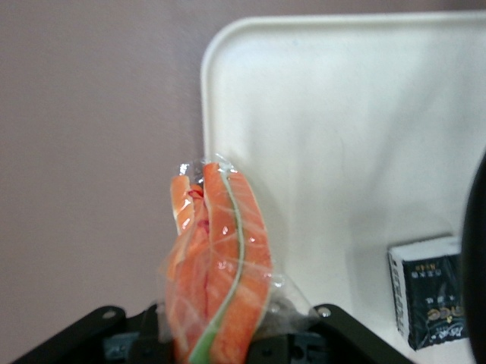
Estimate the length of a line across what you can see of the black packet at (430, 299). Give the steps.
Actual span ≈ 7.1 cm
Endpoints: (423, 240), (436, 344)
Apparent span = √((436 − 423)² + (344 − 240)²) = 105 px
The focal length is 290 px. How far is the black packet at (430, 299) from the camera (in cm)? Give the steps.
Depth = focal length × actual span ÷ apparent span = 290 × 7.1 ÷ 105 = 19.6 cm
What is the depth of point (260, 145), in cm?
19.7
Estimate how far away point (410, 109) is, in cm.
18.9
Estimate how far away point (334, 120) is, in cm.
19.1
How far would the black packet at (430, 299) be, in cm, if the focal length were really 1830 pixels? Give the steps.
Depth = focal length × actual span ÷ apparent span = 1830 × 7.1 ÷ 105 = 123.7 cm
